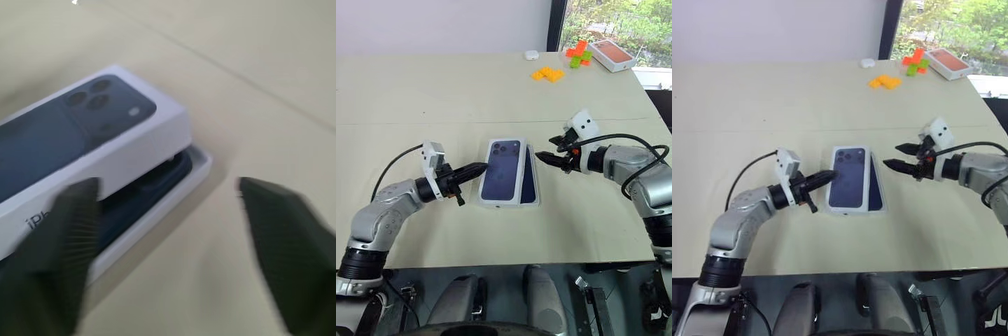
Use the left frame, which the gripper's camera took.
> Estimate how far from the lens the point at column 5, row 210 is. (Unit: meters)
0.121 m.
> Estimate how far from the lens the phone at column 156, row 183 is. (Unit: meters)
0.168 m.
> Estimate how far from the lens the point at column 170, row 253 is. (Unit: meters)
0.160 m.
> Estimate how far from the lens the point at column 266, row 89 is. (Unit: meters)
0.246 m.
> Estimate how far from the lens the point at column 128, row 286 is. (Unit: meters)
0.150 m.
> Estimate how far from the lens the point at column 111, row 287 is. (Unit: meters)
0.149 m.
